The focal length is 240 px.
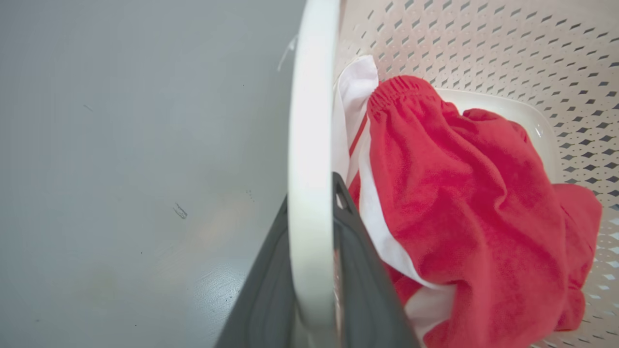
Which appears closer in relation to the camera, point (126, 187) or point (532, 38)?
point (532, 38)

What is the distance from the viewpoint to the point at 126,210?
32.4cm

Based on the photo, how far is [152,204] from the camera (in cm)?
32.8

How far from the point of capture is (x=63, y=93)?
32.6 centimetres

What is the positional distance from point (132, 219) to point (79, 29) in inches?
11.58

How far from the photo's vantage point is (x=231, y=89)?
1.144 ft

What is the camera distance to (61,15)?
0.329 m

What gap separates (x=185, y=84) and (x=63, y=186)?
0.742ft

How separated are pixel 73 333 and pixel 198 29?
1.543ft

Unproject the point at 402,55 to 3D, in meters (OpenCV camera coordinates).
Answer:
(0.074, -0.087, 0.186)

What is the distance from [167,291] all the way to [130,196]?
142 mm

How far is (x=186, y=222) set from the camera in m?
0.330

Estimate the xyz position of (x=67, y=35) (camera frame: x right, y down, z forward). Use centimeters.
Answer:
(-36.0, -19.5, 32.9)

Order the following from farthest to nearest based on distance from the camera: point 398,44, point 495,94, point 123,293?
point 123,293, point 495,94, point 398,44

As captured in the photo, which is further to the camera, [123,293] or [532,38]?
[123,293]

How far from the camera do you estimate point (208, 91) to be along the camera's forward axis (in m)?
0.345

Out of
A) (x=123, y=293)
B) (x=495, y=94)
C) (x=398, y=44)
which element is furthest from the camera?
(x=123, y=293)

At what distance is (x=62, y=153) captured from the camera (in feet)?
1.055

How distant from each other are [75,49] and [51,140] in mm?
139

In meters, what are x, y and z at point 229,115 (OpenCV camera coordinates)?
(-0.117, -0.074, 0.347)

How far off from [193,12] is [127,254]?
1.196ft

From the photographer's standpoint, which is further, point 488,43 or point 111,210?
point 111,210

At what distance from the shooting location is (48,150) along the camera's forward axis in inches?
12.60
